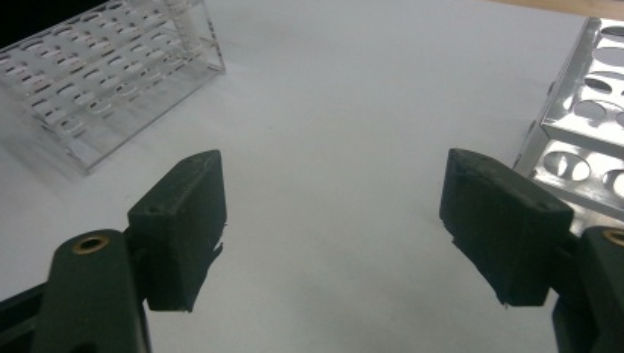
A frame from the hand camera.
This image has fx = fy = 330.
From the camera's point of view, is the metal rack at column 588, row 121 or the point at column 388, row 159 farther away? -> the point at column 388, row 159
